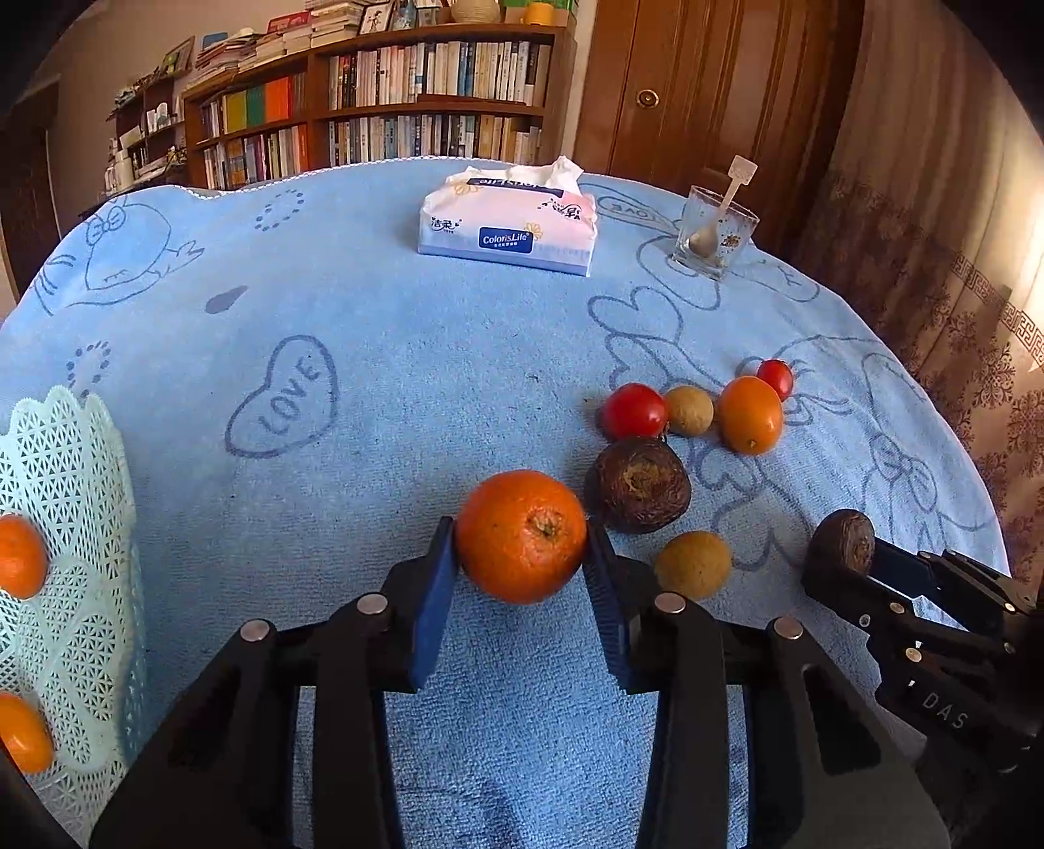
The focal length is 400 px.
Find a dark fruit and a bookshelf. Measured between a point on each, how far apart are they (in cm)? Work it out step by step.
Dark fruit: pixel (639, 488), depth ≈ 14.3 cm
Bookshelf: pixel (306, 116), depth ≈ 94.2 cm
Gap across the image ≈ 136.5 cm
Depth gap = 94.2 − 14.3 = 79.9 cm
Distance = √(gap across the image² + depth gap²) = √(136.5² + 79.9²) = 158.2 cm
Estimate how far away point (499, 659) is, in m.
0.113
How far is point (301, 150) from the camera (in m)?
1.059
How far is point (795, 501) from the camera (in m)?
0.168
